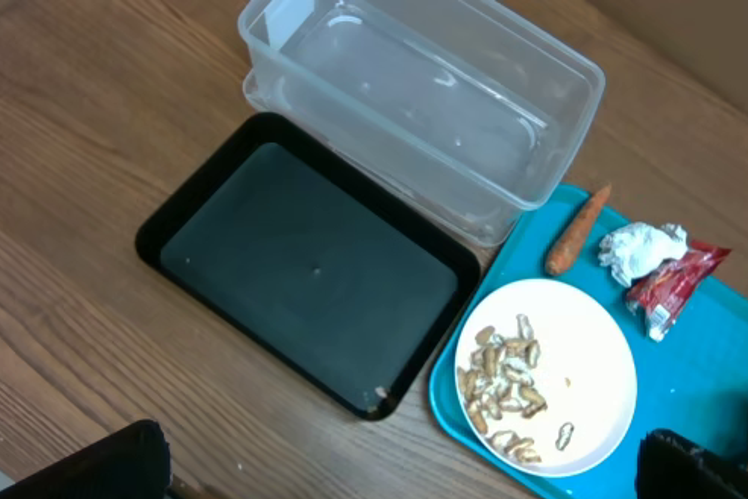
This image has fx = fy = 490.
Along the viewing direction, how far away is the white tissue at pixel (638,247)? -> about 0.511 m
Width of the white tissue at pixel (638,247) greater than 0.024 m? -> yes
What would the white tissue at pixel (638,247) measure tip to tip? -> about 0.089 m
